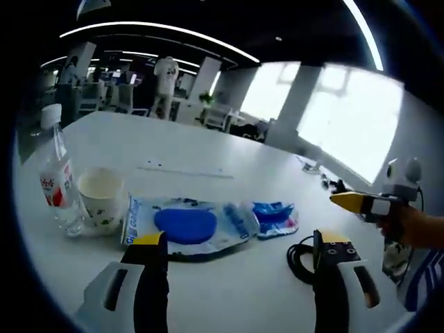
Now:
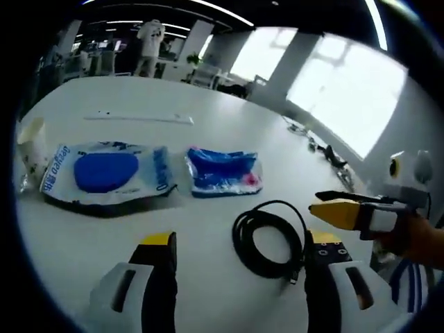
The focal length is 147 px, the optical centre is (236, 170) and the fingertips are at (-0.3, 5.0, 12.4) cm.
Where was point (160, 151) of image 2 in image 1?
[229, 207]
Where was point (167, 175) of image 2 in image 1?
[246, 228]
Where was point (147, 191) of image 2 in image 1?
[235, 240]
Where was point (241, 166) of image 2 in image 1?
[284, 214]
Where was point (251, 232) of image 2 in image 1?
[298, 258]
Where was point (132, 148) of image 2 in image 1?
[204, 205]
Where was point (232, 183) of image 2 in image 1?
[279, 227]
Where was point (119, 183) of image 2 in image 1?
[209, 235]
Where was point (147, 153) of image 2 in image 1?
[218, 209]
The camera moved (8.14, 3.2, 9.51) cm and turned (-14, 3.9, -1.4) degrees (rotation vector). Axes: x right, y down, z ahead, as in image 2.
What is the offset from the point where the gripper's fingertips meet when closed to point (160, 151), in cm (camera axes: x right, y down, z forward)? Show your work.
Same point in image 1: (229, 207)
Lens distortion: too large to triangulate
Estimated depth ≈ 20.1 cm
Right of the camera ≈ -11.5 cm
Down from the camera ≈ -2.9 cm
From the fingertips = (right, down, depth) - fingertips = (-11.5, -2.9, 20.1) - (-0.3, 5.0, 12.4) = (-11.2, -7.9, 7.7) cm
Is that point where the fingertips would close? no
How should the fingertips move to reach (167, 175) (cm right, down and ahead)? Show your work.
Same point in image 1: (246, 228)
Lens distortion: too large to triangulate
Estimated depth ≈ 16.5 cm
Right of the camera ≈ -8.3 cm
Down from the camera ≈ 0.7 cm
From the fingertips = (right, down, depth) - fingertips = (-8.3, 0.7, 16.5) - (-0.3, 5.0, 12.4) = (-8.0, -4.3, 4.1) cm
Is that point where the fingertips would close? no
